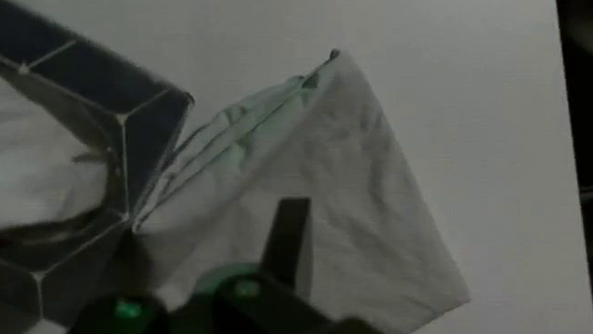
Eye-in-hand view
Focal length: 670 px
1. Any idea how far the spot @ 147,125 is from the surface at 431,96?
0.216 m.
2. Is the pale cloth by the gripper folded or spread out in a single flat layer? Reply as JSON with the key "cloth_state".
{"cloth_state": "folded"}
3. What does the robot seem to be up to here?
It seems to be picking up or moving a cloth on a white surface.
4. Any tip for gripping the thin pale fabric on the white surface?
Pinch an edge or corner gently
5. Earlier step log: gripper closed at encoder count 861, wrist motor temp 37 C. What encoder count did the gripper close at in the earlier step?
861 counts
